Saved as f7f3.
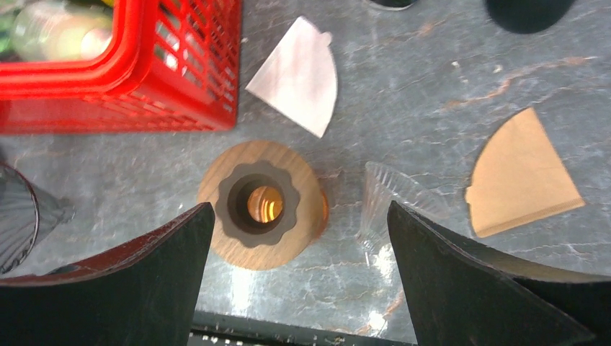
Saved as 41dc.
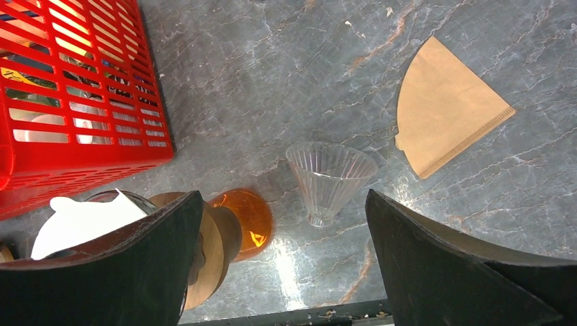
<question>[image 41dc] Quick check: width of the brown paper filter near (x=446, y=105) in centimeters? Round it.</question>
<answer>11</answer>
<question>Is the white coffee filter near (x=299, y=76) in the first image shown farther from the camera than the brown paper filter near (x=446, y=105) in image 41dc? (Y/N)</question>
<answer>Y.</answer>
